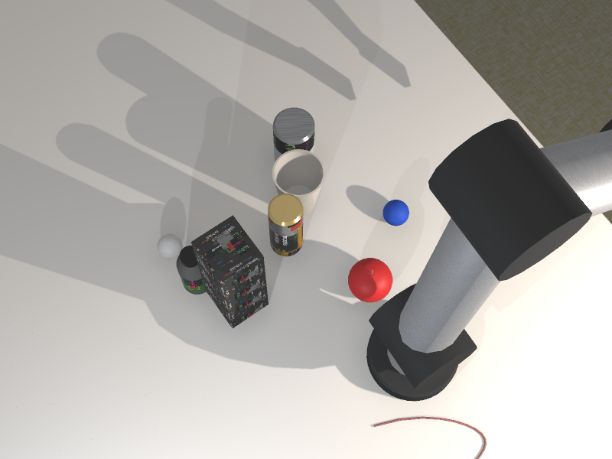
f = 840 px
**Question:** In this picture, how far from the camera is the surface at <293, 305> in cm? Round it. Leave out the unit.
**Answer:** 133

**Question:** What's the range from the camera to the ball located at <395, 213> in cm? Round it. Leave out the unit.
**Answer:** 135

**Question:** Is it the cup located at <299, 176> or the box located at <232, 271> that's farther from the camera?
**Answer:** cup

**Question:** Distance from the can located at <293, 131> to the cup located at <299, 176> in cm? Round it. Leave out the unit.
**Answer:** 10

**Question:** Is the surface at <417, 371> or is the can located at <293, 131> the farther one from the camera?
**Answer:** can located at <293, 131>

